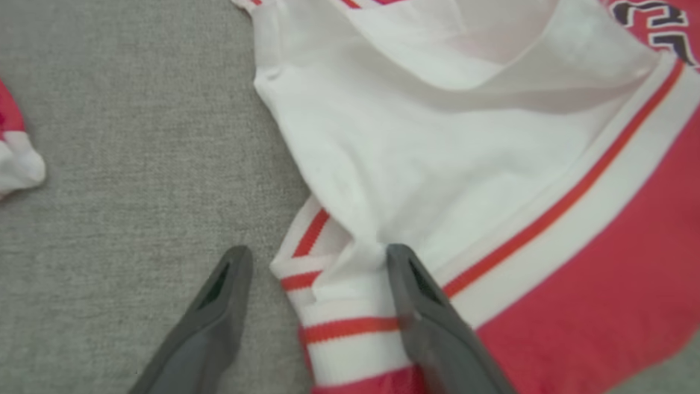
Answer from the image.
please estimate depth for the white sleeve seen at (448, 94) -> I'd estimate 11.8 centimetres.
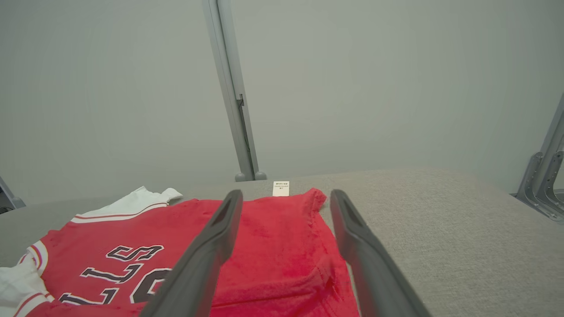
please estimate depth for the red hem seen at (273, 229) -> I'd estimate 26.4 centimetres.
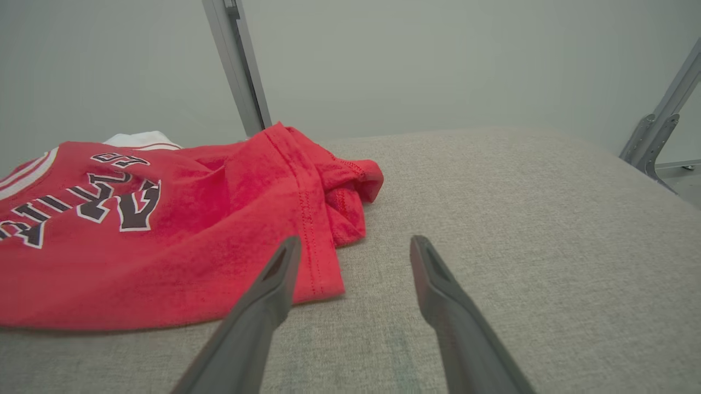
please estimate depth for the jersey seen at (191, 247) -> I'd estimate 14.9 centimetres.
